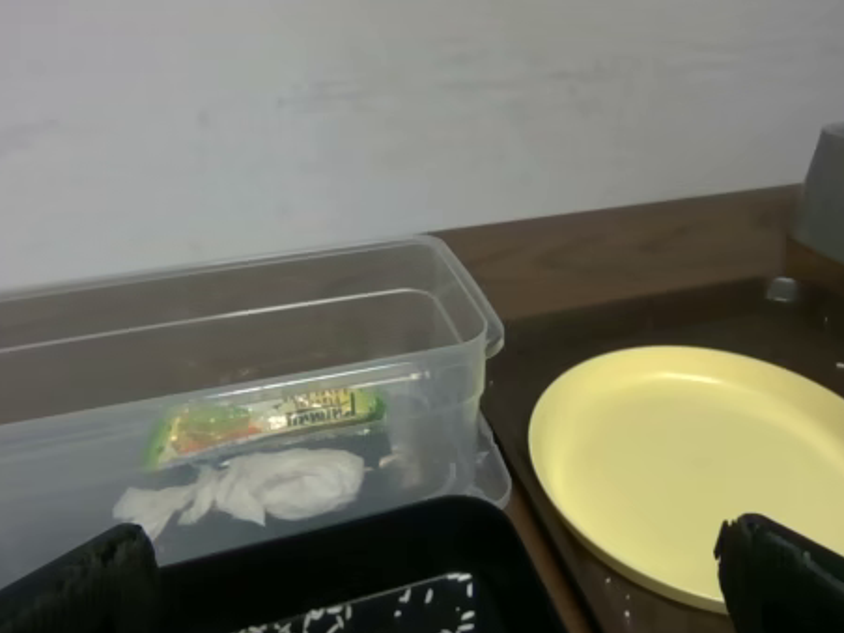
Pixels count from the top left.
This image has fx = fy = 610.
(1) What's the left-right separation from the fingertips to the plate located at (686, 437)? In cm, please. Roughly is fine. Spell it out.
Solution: Right by fourteen centimetres.
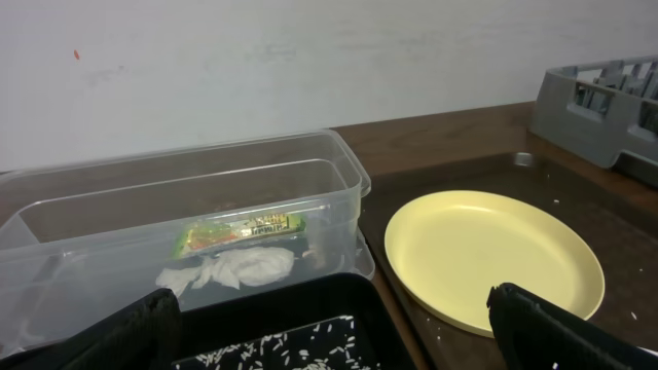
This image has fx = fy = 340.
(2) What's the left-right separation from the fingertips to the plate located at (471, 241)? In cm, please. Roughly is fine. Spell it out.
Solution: Right by fourteen centimetres.
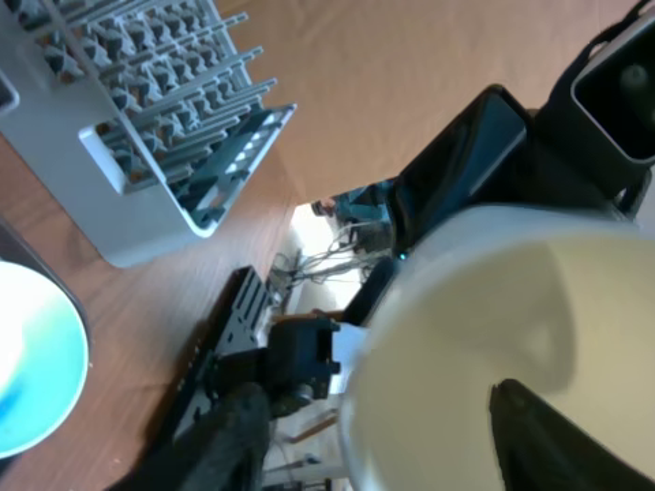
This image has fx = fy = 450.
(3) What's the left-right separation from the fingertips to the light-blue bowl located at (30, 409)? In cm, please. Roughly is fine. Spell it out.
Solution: Left by twenty-four centimetres.
